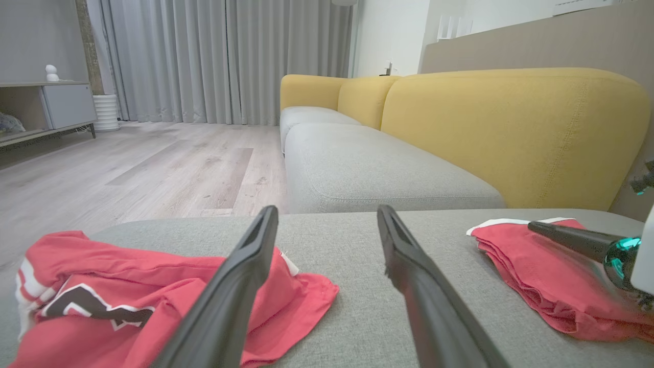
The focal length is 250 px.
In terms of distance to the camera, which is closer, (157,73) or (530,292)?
(530,292)

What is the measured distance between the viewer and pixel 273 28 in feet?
10.126

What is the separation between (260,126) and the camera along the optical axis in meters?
3.331

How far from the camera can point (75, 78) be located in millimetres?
2341

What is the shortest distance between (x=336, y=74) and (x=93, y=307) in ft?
12.286

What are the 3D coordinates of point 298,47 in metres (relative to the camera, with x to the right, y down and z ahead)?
(-0.377, -1.937, 3.232)

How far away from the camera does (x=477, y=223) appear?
40.2 cm

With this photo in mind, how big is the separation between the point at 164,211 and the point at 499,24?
2.055 m

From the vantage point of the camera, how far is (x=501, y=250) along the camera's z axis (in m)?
0.269

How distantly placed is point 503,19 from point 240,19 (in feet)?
9.390

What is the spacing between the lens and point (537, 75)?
2.213ft

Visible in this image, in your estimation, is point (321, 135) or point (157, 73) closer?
point (321, 135)

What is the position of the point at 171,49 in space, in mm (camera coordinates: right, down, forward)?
(-1896, -1774, 2957)

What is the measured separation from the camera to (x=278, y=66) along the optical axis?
128.88 inches

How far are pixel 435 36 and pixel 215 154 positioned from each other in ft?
5.996

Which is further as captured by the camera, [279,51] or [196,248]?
[279,51]

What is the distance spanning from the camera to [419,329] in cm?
6.8
